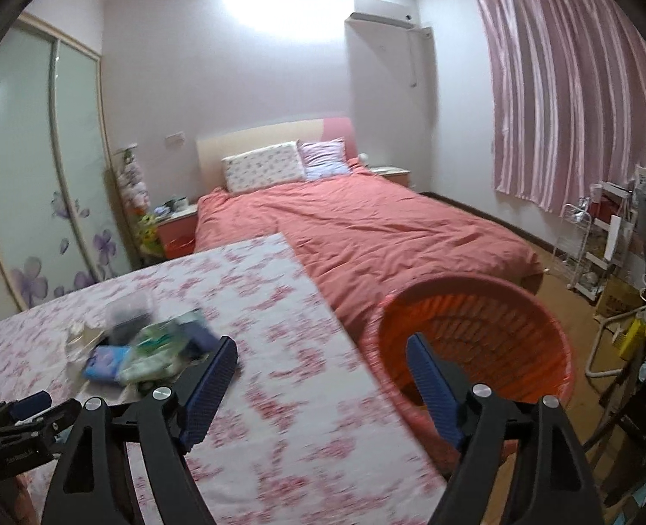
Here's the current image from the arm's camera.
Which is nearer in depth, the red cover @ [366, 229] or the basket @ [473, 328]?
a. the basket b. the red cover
a
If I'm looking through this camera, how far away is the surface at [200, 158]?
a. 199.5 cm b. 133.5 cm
a
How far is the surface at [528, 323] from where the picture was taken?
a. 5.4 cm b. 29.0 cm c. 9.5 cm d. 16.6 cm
b
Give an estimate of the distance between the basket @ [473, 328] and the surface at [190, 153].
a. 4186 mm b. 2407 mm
b
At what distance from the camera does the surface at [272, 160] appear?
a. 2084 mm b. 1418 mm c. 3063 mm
a
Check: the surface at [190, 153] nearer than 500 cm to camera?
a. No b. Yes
b
